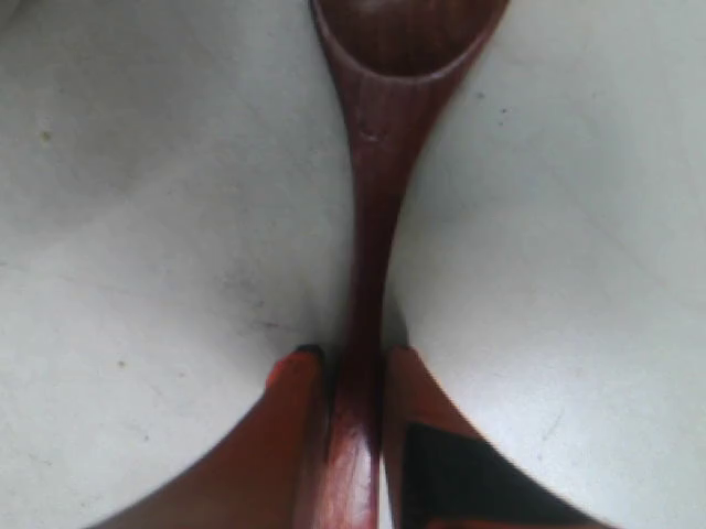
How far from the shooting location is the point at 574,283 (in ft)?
0.394

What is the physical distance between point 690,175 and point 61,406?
15.1cm

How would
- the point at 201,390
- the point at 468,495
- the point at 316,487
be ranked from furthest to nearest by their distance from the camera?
the point at 201,390
the point at 316,487
the point at 468,495

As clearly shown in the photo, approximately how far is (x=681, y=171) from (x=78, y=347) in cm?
13.9

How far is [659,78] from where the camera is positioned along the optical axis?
0.367ft

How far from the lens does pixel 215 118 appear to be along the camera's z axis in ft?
0.383

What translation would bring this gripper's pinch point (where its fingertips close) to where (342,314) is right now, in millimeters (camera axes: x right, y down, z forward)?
(-4, -15, 2)

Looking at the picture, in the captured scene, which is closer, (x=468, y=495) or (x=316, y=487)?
(x=468, y=495)

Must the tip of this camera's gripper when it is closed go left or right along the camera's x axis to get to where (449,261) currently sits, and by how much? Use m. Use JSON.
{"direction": "right", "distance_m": 0.020}

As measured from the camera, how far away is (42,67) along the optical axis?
0.114m

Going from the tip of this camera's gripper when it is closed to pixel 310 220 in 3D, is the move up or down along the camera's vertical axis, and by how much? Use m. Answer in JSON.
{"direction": "up", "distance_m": 0.036}

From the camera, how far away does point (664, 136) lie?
114 millimetres

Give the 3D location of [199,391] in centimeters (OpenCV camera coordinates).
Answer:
(-3.6, 3.6, 12.9)

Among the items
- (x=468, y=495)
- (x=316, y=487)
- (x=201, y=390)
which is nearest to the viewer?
(x=468, y=495)

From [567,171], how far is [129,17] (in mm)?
97

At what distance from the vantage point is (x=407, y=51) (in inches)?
4.15

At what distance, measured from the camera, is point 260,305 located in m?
0.124

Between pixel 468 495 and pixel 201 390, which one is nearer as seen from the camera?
pixel 468 495

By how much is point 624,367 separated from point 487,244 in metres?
0.042

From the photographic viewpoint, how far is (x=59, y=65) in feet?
0.374

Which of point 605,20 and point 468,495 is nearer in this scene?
point 468,495

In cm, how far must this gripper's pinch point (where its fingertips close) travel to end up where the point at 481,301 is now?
3.3

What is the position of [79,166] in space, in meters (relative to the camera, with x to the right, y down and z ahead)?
(-0.058, -0.016, 0.118)

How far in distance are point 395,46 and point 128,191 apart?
6.5 cm

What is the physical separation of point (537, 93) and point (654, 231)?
0.039m

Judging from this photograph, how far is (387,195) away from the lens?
113 mm

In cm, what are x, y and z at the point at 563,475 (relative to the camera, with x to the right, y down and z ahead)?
(5.0, 5.5, 12.8)
